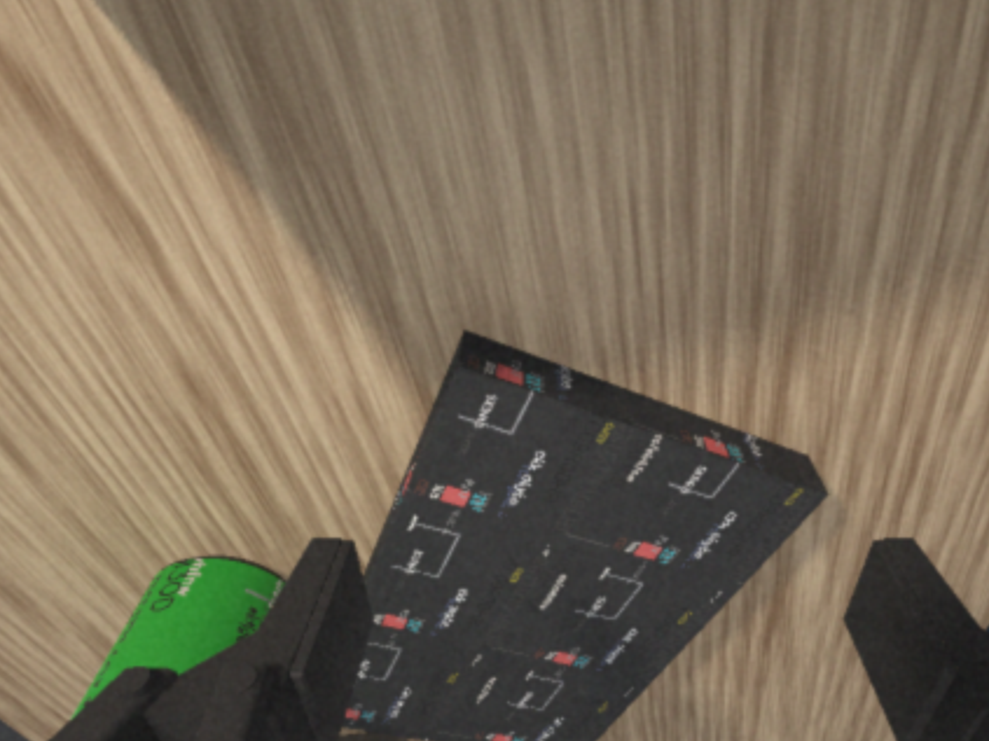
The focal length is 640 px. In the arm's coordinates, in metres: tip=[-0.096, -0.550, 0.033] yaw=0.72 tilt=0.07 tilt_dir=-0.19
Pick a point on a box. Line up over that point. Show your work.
Box: pixel (557, 555)
Spot straight below the gripper: (586, 368)
Offset right in the picture ≈ -0.010 m
Offset up in the picture ≈ -0.058 m
Picture right, in the arm's axes = (cos(yaw), sin(yaw)) = (cos(0.72), sin(0.72)) = (0.752, 0.659)
Picture up, in the arm's axes = (-sin(yaw), cos(yaw)) = (-0.659, 0.752)
Move = offset right × picture right + offset up × picture up = -0.010 × (0.752, 0.659) + (-0.058) × (-0.659, 0.752) = (0.031, -0.050) m
New position = tip + move = (-0.096, -0.550) + (0.031, -0.050) = (-0.065, -0.600) m
Distance to move = √(0.031² + (-0.050)²) = 0.059 m
Lined up before the move (within 0.02 m)? 0.059 ≥ 0.02, so no
